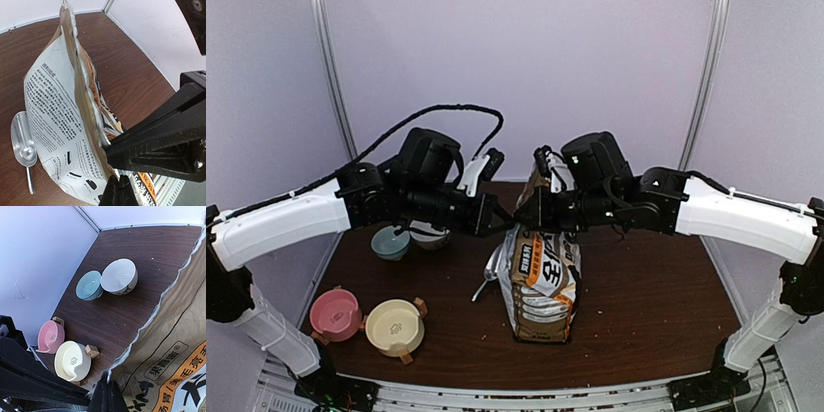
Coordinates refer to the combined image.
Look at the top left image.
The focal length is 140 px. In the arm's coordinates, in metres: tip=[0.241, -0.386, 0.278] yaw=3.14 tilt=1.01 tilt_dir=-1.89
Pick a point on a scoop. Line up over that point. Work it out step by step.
Scoop: pixel (23, 143)
Going straight down, the gripper lands at: (85, 180)
Gap right in the image ≈ -0.112 m
Gap up in the image ≈ 0.057 m
Image right, in the arm's axes = (cos(yaw), sin(yaw)) = (cos(3.14), sin(3.14)) = (-1.000, 0.002)
Image up, in the arm's axes = (-sin(yaw), cos(yaw)) = (-0.002, -1.000)
Move = gap right × image right + gap up × image up = -0.112 × (-1.000, 0.002) + 0.057 × (-0.002, -1.000) = (0.112, -0.057) m
New position = tip + move = (0.241, -0.386) + (0.112, -0.057) = (0.353, -0.443) m
Distance to move = √(0.112² + (-0.057)²) = 0.126 m
Already lined up (within 0.02 m)? 0.126 ≥ 0.02, so no
